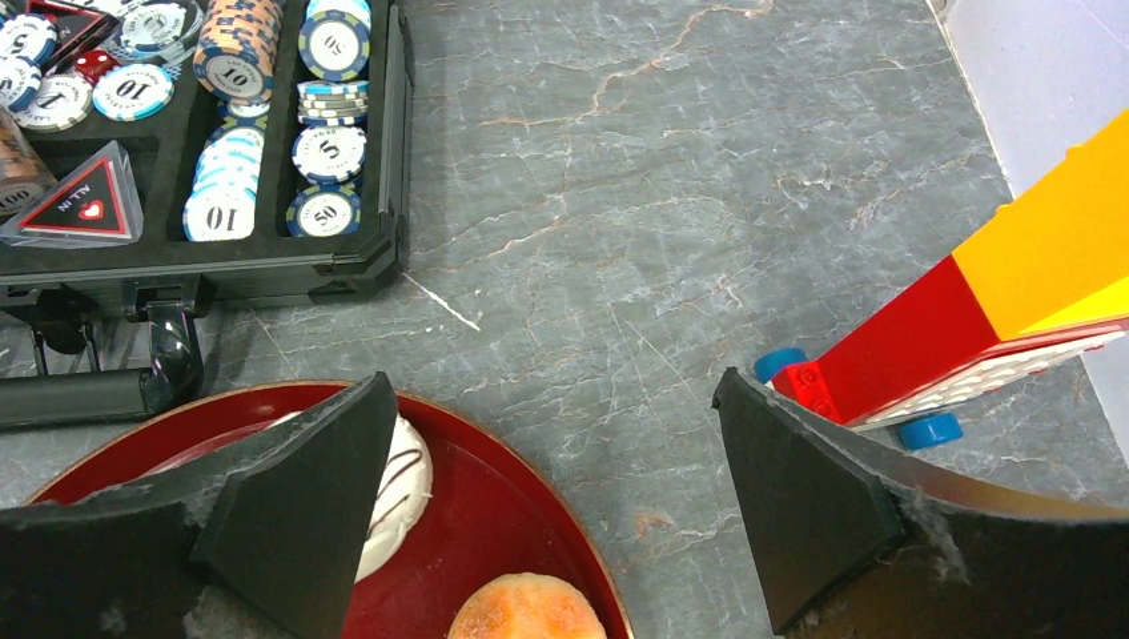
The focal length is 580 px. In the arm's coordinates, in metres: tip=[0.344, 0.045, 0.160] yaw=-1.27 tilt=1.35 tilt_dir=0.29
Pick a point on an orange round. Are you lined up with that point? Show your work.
Orange round: pixel (527, 606)
Where the gripper would land if it went straight down: (547, 481)
Error right in the image ≈ -0.007 m
Error up in the image ≈ -0.051 m
Image right, in the arm's axes = (cos(yaw), sin(yaw)) = (cos(-1.27), sin(-1.27)) = (0.296, -0.955)
Image up, in the arm's axes = (-sin(yaw), cos(yaw)) = (0.955, 0.296)
Move = error right × image right + error up × image up = -0.007 × (0.296, -0.955) + (-0.051) × (0.955, 0.296) = (-0.051, -0.008) m
Target = tip + move = (0.344, 0.045) + (-0.051, -0.008) = (0.293, 0.037) m
Distance to move = √((-0.051)² + (-0.008)²) = 0.052 m
Lined up (within 0.02 m)? 0.052 ≥ 0.02, so no
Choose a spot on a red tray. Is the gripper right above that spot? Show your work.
Red tray: pixel (499, 526)
Where the gripper would land if it went straight down: (547, 481)
Error right in the image ≈ -0.022 m
Error up in the image ≈ -0.017 m
Image right, in the arm's axes = (cos(yaw), sin(yaw)) = (cos(-1.27), sin(-1.27)) = (0.296, -0.955)
Image up, in the arm's axes = (-sin(yaw), cos(yaw)) = (0.955, 0.296)
Move = error right × image right + error up × image up = -0.022 × (0.296, -0.955) + (-0.017) × (0.955, 0.296) = (-0.023, 0.016) m
Target = tip + move = (0.344, 0.045) + (-0.023, 0.016) = (0.321, 0.061) m
Distance to move = √((-0.023)² + 0.016²) = 0.028 m
Lined up (within 0.02 m)? 0.028 ≥ 0.02, so no
